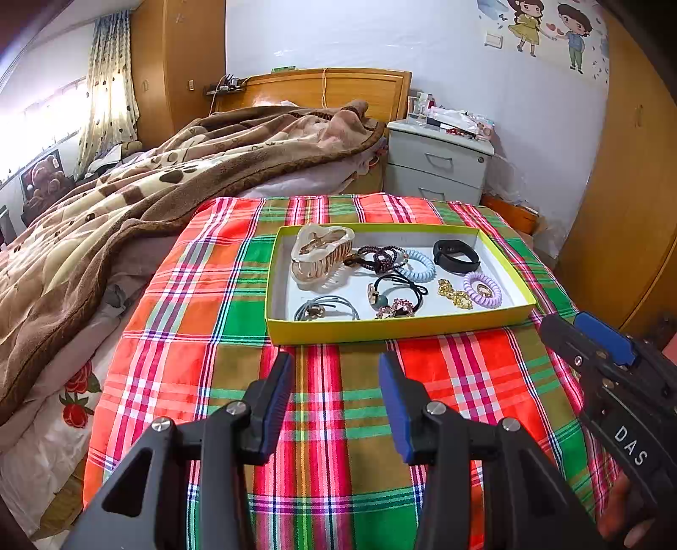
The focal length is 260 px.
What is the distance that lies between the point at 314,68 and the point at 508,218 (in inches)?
54.65

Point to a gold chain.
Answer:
(455,294)

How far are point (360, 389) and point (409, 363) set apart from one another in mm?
50

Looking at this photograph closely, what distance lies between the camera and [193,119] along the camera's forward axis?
141.0cm

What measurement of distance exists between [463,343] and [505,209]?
1.086 meters

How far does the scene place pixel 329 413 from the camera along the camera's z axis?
182 mm

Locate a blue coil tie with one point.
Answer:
(419, 265)

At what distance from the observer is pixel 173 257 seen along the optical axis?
311 mm

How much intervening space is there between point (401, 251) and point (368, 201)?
0.163m

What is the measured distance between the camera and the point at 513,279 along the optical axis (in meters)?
0.262

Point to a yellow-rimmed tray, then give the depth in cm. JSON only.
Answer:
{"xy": [398, 329], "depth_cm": 21.8}

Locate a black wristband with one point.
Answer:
(457,254)

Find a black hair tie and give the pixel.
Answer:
[398,290]

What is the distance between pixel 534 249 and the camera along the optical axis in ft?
3.809

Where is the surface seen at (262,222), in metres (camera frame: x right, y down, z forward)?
(-0.109, -0.104, 0.375)

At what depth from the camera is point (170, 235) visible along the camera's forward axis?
416 millimetres

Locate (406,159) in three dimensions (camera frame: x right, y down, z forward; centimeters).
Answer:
(27.0, -49.8, 86.9)

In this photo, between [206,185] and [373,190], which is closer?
[206,185]

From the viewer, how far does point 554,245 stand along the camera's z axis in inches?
42.39

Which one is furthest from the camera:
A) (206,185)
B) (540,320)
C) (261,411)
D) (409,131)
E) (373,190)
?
(373,190)

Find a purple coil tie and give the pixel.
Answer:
(482, 290)

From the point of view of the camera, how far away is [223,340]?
223mm

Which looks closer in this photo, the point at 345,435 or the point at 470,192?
the point at 345,435
